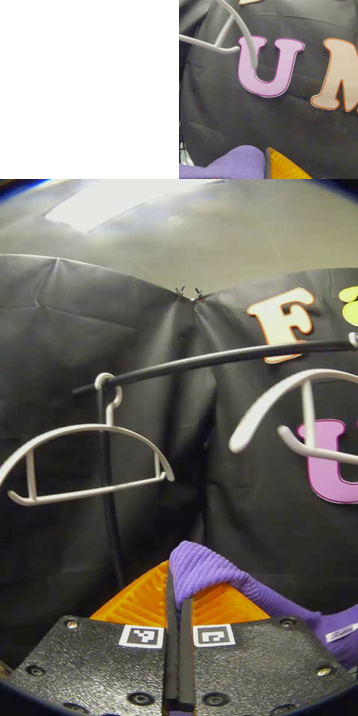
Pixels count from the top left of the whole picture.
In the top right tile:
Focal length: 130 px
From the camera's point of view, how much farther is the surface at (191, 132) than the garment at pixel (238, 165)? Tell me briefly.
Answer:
About 584mm.
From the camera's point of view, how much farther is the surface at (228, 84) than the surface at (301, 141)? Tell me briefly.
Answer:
About 100mm.
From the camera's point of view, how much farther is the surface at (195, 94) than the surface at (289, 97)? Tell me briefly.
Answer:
About 142mm.
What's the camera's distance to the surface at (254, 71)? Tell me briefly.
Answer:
Around 558mm.
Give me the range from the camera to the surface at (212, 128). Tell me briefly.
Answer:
Close to 622mm.
